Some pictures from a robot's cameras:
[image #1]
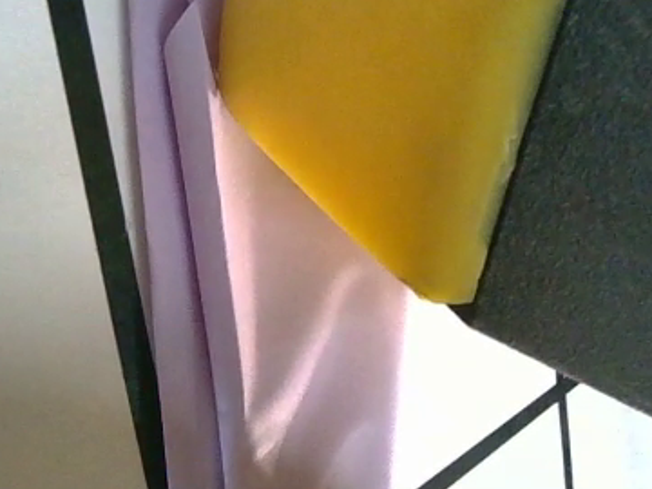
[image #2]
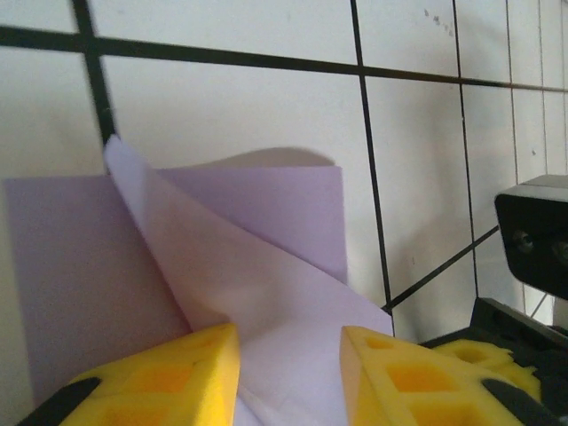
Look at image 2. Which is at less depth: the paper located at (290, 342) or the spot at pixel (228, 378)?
the spot at pixel (228, 378)
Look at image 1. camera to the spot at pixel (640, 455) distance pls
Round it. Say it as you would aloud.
eight inches
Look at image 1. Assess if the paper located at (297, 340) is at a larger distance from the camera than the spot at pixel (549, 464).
no
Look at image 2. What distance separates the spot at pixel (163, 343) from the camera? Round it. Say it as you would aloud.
three inches
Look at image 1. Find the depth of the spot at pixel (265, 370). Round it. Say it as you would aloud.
four inches
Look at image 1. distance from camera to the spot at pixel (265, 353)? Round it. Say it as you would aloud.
four inches
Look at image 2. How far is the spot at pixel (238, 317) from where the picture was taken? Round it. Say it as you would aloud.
four inches
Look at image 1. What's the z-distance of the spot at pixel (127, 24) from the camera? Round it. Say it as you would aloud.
three inches
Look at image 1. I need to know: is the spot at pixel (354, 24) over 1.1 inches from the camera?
yes
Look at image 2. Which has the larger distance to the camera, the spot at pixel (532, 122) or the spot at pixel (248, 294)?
the spot at pixel (532, 122)
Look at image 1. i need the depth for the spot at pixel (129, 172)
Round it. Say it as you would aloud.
three inches
